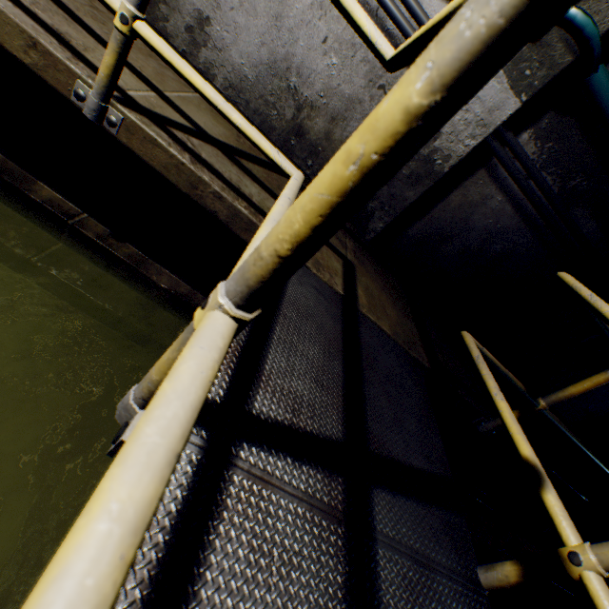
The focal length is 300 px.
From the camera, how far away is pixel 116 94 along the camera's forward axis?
1.14 m

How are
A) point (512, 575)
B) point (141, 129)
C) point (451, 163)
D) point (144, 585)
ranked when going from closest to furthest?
point (144, 585) < point (512, 575) < point (141, 129) < point (451, 163)

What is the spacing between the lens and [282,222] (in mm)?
351

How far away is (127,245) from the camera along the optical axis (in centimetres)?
167

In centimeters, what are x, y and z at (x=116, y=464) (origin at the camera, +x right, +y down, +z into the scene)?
(-15, 13, 24)

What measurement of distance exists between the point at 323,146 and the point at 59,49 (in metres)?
1.67

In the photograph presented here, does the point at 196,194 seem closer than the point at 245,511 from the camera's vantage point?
No

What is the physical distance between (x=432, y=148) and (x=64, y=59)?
2.02 m

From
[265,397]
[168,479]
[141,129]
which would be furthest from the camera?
[141,129]

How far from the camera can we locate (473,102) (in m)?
1.93

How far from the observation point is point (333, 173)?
305 millimetres

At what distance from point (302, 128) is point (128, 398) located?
7.62 ft

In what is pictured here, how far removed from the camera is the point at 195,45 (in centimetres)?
209

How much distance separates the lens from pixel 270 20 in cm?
198

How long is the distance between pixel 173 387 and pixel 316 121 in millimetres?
2450

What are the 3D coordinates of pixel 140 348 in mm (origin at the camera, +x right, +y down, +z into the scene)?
(-906, 244, 1681)

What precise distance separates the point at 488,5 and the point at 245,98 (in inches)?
96.4

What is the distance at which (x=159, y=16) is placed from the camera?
202 centimetres

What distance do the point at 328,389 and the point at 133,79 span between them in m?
1.54

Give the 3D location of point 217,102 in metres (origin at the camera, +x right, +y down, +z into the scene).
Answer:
(-0.30, -0.69, 1.04)

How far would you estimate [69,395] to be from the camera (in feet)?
4.36

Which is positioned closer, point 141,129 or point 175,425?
point 175,425

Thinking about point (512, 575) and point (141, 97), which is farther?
point (141, 97)
